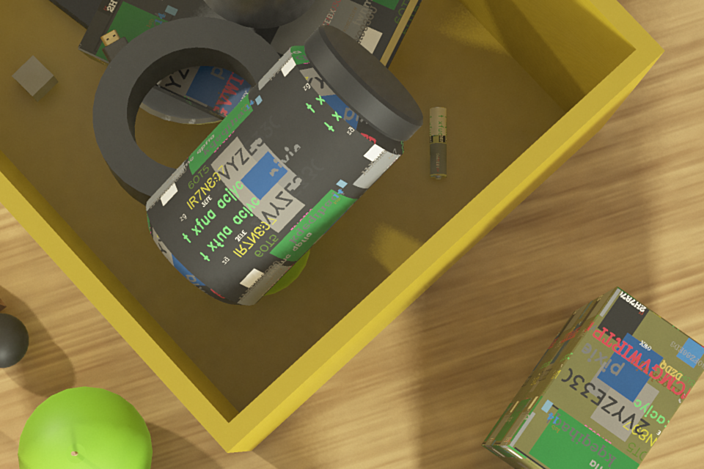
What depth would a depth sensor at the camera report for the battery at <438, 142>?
1.078 meters from the camera.
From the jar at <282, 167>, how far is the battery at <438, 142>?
About 0.237 meters, straight-line.
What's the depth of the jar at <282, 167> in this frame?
Its depth is about 0.860 meters.
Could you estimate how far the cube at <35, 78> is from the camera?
The camera is 1.074 meters from the cube at <35, 78>.
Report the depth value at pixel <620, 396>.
Its depth is about 0.897 meters.
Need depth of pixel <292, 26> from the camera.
About 1.007 meters.
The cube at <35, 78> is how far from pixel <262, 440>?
~0.266 meters
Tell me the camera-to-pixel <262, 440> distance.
1.056 meters, roughly.
